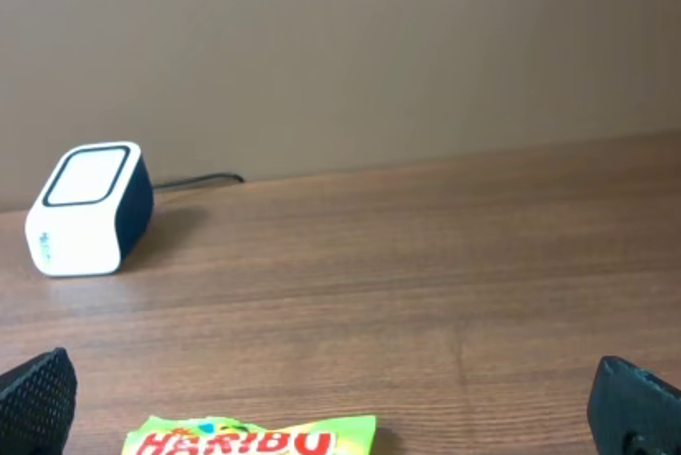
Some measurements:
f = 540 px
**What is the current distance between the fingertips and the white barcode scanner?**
I'd put it at 44.3 cm.

